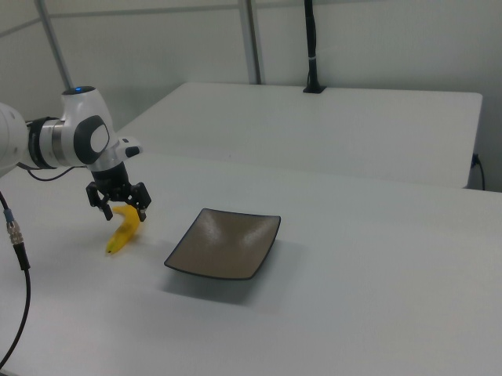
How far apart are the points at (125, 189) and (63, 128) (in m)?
0.237
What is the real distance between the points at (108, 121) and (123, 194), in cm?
18.9
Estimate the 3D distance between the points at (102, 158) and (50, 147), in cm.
13.4
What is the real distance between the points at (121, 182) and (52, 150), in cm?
20.3
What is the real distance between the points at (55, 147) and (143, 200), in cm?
26.0
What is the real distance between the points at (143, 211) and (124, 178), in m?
0.099
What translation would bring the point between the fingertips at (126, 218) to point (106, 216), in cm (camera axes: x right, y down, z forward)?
-5.0, -0.6, -0.3
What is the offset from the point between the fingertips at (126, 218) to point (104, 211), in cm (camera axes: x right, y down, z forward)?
-5.1, -2.0, -1.4
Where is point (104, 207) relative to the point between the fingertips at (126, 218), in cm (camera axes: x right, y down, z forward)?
-5.0, -2.8, -1.4
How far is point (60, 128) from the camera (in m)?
0.926
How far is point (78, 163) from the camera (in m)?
0.944
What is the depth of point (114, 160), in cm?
106.0
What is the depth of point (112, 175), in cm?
107.8
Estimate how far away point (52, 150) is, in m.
0.925
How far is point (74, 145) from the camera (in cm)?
91.7
